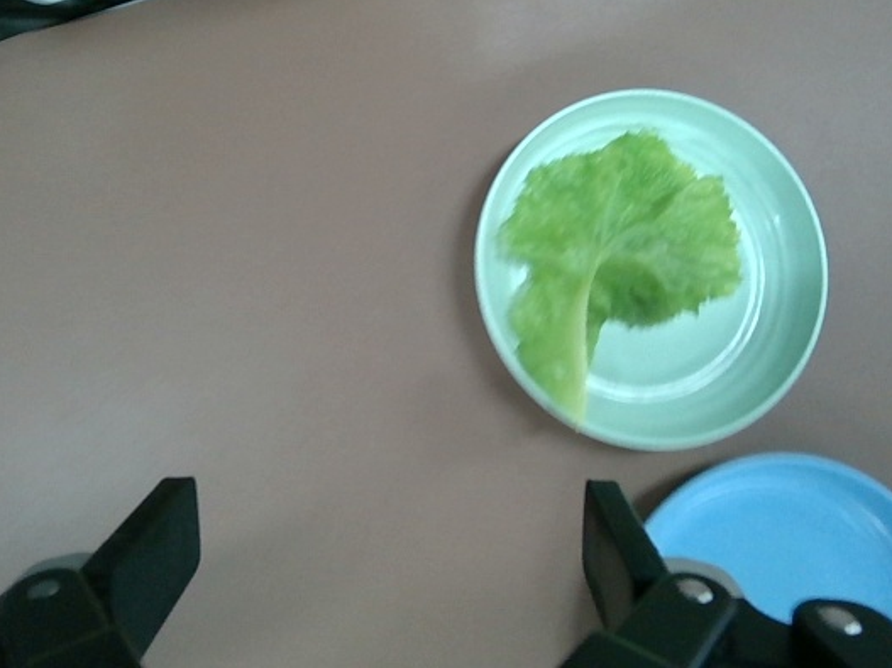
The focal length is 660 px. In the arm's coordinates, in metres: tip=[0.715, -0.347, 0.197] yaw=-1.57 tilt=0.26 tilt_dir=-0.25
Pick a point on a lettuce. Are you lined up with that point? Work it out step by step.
Lettuce: pixel (623, 235)
Going straight down, the gripper lands at: (391, 443)
Gap right in the image ≈ 0.129 m
Gap up in the image ≈ 0.110 m
Image right, in the arm's axes = (cos(yaw), sin(yaw)) = (cos(-1.57), sin(-1.57)) = (0.001, -1.000)
Image up, in the arm's axes = (-sin(yaw), cos(yaw)) = (1.000, 0.001)
Move = gap right × image right + gap up × image up = 0.129 × (0.001, -1.000) + 0.110 × (1.000, 0.001) = (0.110, -0.129) m
Target = tip + move = (0.715, -0.347) + (0.110, -0.129) = (0.825, -0.476) m
Length of the move = √(0.110² + (-0.129)²) = 0.170 m
Lined up (within 0.02 m)? 0.170 ≥ 0.02, so no
